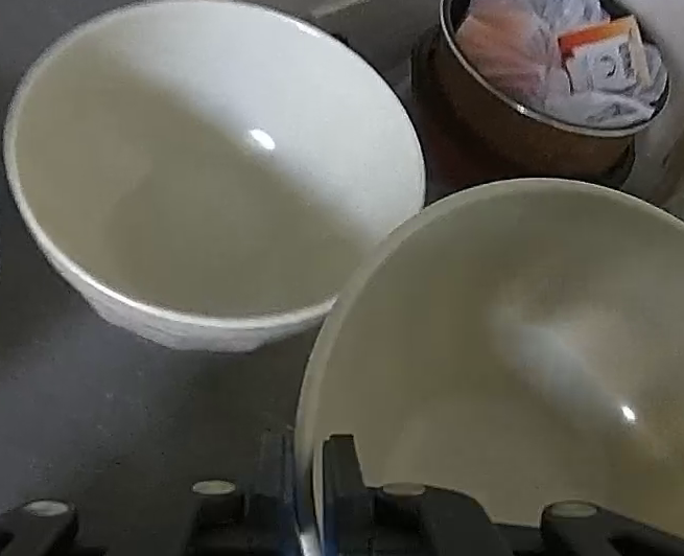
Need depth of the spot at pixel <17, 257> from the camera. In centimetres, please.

30.6 cm.

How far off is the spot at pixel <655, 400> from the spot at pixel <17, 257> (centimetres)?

25.0 cm.

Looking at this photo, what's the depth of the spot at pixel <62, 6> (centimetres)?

38.6 cm.

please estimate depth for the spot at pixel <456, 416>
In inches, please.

8.1 in.

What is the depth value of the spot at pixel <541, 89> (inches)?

25.6 in.

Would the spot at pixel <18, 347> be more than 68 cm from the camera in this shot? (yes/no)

No.

